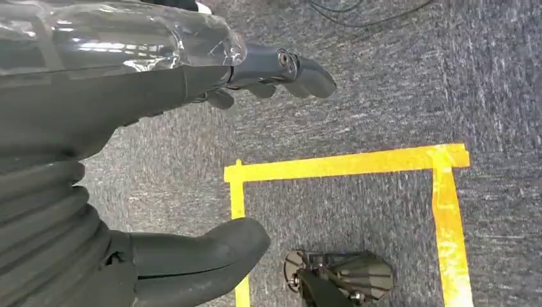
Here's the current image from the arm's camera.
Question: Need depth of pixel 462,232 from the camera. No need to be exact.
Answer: About 479 mm

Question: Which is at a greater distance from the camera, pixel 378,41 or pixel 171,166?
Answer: Pixel 171,166

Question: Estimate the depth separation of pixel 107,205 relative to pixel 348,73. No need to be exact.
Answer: About 327 mm

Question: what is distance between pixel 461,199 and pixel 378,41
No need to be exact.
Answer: About 351 mm

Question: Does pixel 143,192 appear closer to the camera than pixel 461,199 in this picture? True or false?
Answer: False

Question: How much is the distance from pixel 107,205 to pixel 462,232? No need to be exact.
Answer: About 1007 mm

